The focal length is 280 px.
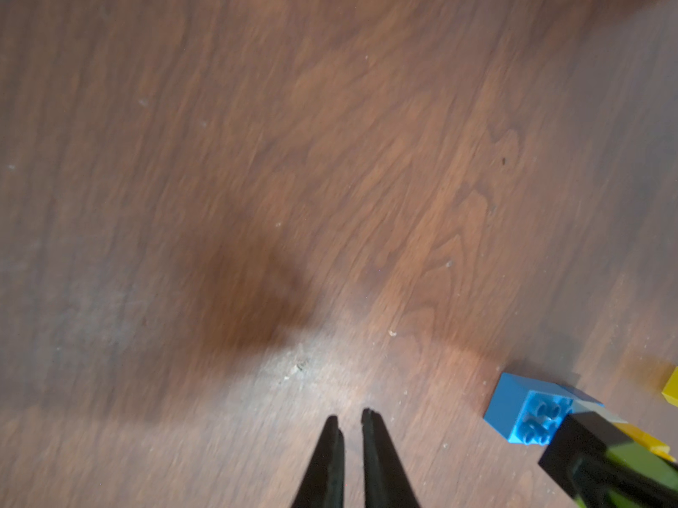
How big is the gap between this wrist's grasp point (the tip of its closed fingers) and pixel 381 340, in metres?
0.041

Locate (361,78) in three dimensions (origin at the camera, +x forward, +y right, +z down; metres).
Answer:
(0.103, 0.008, -0.060)

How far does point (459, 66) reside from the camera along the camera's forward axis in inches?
4.53

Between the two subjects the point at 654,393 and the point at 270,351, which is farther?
the point at 654,393

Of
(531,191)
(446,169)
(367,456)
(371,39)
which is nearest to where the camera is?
(367,456)

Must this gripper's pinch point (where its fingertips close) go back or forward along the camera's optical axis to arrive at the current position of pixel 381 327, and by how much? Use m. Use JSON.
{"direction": "forward", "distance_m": 0.035}

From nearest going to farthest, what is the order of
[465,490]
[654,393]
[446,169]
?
[446,169]
[465,490]
[654,393]

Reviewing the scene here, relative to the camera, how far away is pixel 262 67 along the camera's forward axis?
92mm

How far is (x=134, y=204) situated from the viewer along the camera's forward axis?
0.291 feet

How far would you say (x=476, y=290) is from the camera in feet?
0.479

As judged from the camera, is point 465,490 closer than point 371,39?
No

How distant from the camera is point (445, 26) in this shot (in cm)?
10.9

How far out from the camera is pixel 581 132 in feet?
0.487

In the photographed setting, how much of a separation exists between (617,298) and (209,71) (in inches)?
11.21

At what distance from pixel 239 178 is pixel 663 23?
0.820 ft

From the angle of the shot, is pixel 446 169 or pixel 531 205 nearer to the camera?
pixel 446 169

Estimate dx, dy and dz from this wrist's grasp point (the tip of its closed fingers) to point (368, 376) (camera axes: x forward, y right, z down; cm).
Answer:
(3.8, 0.7, 0.3)

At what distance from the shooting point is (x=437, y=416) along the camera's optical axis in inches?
6.17

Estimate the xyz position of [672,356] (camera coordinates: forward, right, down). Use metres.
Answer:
(0.258, 0.331, 0.095)

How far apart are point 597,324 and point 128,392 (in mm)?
279

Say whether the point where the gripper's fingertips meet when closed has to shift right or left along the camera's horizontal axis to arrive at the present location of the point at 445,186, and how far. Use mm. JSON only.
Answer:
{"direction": "right", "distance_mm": 42}

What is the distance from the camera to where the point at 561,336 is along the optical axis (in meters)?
0.183

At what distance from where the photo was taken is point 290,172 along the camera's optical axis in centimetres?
10.2

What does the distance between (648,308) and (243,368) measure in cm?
31.6

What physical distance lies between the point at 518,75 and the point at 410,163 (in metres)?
0.068

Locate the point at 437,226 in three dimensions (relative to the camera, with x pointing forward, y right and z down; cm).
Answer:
(12.9, 4.6, -1.2)

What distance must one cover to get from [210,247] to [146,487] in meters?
0.087
